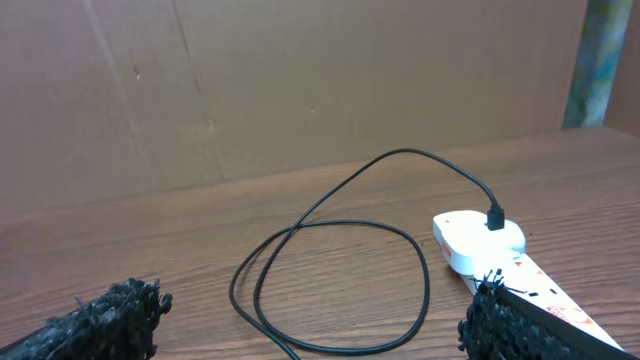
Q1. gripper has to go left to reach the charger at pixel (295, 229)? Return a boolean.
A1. true

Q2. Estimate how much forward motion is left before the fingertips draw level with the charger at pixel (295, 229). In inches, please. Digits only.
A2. 13.0

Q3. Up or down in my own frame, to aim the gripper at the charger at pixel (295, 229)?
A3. down

